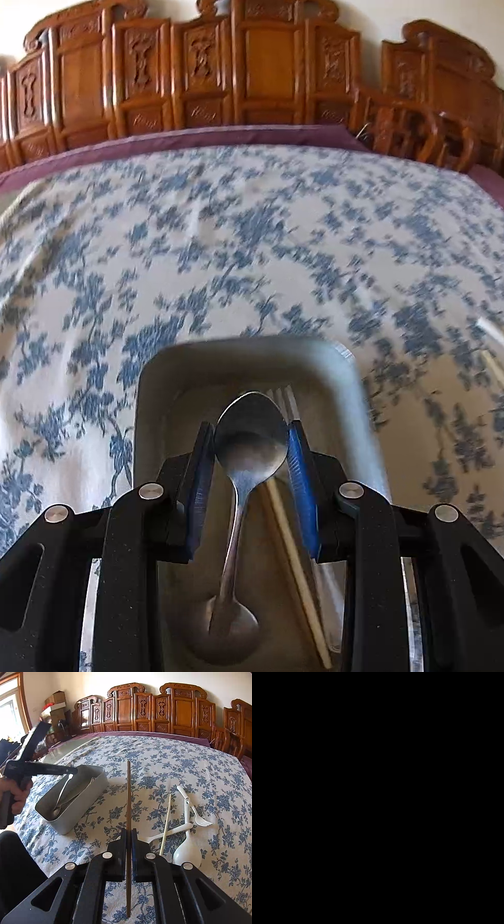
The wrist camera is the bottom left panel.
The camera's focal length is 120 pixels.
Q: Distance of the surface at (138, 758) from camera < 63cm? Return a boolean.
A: true
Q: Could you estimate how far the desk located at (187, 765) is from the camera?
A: approx. 39.0cm
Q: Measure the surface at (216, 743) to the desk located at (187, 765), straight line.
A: approx. 70.2cm
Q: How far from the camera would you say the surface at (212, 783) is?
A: approx. 30.5cm
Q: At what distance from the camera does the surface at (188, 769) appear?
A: approx. 36.5cm
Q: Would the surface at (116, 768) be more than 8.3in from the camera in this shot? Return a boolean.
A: true
